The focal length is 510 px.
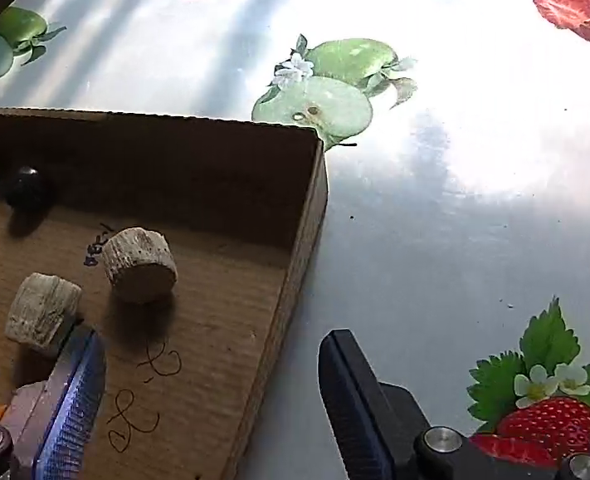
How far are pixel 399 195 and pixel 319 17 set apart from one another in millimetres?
136

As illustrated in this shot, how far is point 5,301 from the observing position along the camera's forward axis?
0.21 m

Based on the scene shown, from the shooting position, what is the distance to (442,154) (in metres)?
0.22

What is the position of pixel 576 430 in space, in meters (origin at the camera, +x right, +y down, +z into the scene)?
(0.100, 0.066, 0.150)

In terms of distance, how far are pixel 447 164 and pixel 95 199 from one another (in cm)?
16.6

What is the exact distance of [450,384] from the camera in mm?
168

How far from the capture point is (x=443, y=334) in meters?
0.18

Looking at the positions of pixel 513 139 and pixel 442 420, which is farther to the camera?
pixel 513 139

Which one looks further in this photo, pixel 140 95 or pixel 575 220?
pixel 140 95

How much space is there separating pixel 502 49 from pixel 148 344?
226 mm

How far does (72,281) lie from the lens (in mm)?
211

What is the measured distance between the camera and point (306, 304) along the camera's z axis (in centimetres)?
19.3

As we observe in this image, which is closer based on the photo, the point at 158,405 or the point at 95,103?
the point at 158,405

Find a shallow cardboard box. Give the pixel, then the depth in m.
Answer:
(304, 232), 0.169 m

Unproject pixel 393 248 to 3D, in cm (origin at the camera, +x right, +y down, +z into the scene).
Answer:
(3.9, 0.4, 19.9)

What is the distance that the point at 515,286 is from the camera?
18.1cm

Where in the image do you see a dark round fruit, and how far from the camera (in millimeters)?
[28,188], 229 millimeters

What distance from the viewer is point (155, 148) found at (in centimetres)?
21.8

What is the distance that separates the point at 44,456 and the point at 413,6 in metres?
0.29
